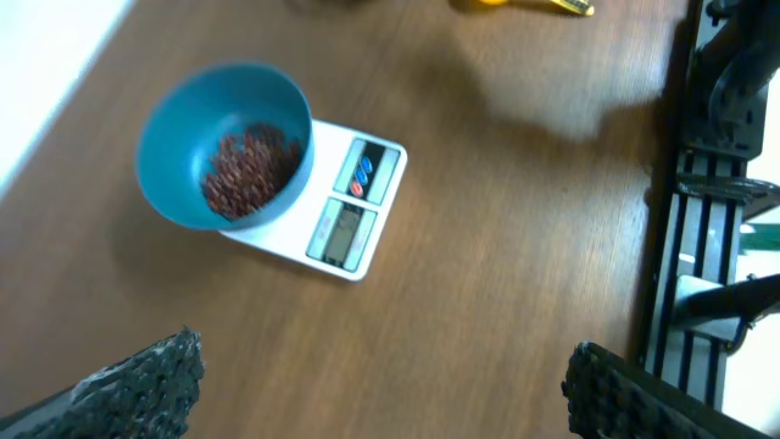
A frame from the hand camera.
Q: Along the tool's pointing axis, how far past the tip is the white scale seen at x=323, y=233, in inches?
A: 11 inches
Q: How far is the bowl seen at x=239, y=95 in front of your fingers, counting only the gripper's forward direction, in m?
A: 0.35 metres
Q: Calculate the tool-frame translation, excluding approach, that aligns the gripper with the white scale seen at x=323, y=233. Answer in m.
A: left by 0.07 metres, down by 0.12 metres
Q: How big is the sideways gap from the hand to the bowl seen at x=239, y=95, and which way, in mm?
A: left by 158 millimetres
